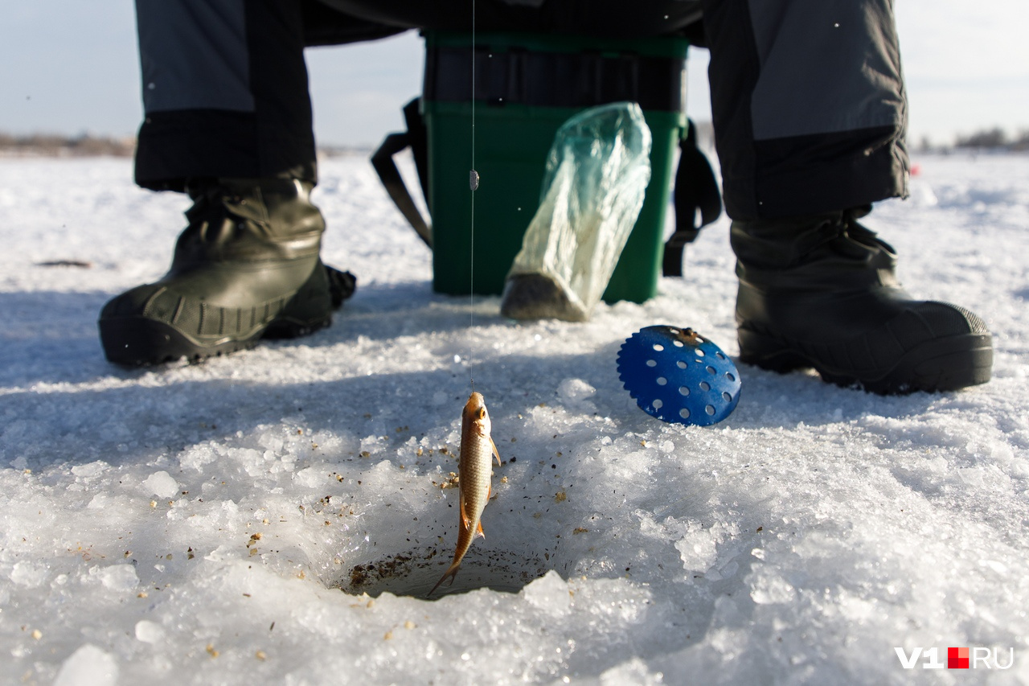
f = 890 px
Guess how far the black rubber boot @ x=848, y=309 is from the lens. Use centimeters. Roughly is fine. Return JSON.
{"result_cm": 83}
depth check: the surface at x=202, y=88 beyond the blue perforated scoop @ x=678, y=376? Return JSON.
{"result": true}
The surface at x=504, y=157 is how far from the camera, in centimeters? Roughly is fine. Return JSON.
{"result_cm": 114}
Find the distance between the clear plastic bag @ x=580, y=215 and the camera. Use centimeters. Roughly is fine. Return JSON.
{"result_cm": 108}
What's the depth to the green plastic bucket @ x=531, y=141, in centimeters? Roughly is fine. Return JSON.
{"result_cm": 114}
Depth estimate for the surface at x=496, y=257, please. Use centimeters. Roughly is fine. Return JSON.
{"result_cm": 119}
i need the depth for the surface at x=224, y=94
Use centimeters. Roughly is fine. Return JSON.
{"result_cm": 94}
